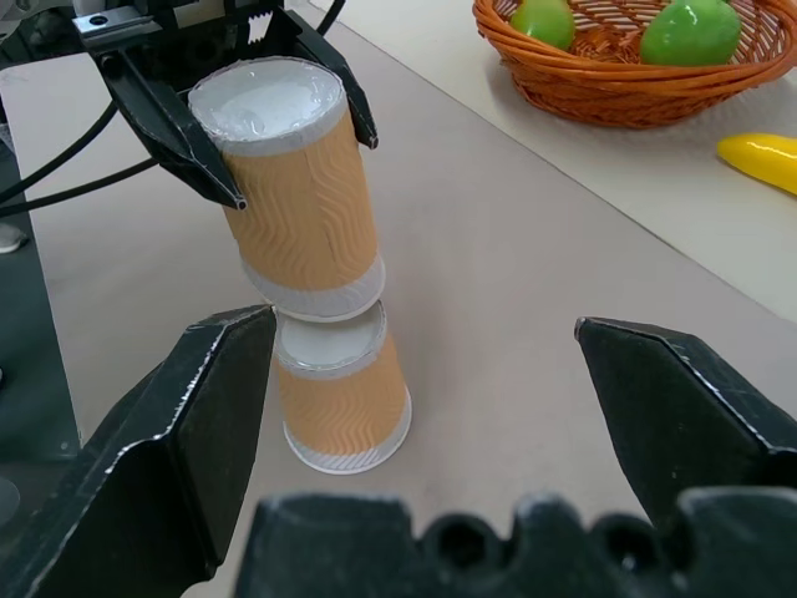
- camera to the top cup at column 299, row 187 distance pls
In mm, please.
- 159mm.
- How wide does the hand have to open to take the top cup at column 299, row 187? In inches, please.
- 2.0in.
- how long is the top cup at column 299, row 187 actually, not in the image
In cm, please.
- 9.8cm.
